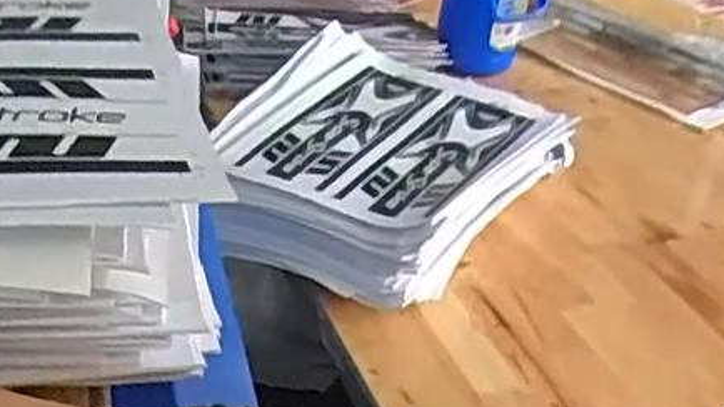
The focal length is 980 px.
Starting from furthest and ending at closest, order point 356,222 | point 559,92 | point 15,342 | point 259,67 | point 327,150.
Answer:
point 559,92
point 259,67
point 327,150
point 356,222
point 15,342

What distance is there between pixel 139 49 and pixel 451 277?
54.1 cm

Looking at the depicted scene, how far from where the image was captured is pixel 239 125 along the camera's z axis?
972 millimetres

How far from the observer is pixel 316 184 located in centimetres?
88.7

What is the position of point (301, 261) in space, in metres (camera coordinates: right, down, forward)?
(-0.055, 0.051, 0.878)

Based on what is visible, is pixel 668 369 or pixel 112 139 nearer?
pixel 112 139

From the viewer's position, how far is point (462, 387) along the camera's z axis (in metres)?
0.823

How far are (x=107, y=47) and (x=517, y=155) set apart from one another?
0.654 meters

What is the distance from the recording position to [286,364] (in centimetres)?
132.6

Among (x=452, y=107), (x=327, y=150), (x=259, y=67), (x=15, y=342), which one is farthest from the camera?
(x=259, y=67)

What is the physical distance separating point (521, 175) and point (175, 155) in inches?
28.02

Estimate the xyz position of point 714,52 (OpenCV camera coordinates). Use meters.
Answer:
(0.468, -0.201, 1.403)

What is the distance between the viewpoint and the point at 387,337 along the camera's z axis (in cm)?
83.4

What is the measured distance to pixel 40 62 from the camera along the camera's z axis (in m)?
0.399

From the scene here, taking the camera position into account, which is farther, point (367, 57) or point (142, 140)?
point (367, 57)

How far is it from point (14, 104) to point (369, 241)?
1.672ft

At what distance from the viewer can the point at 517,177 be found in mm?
1028

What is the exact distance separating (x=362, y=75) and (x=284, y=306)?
1.071 ft

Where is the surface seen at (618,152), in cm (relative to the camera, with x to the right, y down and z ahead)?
(29.0, -5.7, 117.9)

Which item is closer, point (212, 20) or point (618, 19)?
point (212, 20)

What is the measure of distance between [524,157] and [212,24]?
43.9 centimetres

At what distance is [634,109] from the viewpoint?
1.294 m

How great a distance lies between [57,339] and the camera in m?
0.353
